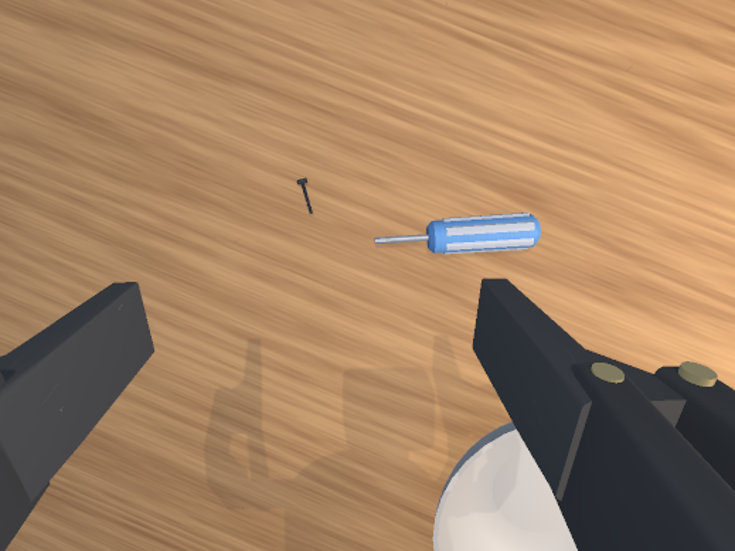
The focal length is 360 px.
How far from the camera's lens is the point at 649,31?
0.22 metres

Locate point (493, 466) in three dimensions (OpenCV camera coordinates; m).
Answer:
(0.089, 0.136, 0.275)

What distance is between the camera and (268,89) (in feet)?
0.77

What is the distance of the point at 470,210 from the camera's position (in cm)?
24.6

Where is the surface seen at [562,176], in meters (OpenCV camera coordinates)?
(0.126, -0.065, 0.241)

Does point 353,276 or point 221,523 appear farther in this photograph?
point 221,523

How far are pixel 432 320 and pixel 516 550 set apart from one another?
18.1 centimetres

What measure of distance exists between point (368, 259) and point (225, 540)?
25.6 centimetres

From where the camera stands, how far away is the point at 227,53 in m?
0.23

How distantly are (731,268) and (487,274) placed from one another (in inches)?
6.01

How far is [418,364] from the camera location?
0.874 ft

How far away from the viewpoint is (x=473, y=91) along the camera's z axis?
9.12 inches

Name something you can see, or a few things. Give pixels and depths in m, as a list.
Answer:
- screwdriver (476, 234): 0.227 m
- bolt (305, 191): 0.241 m

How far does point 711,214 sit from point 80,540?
1.744ft

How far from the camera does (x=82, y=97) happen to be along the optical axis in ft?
0.77

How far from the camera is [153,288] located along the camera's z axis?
260 millimetres

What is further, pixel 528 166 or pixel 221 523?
pixel 221 523
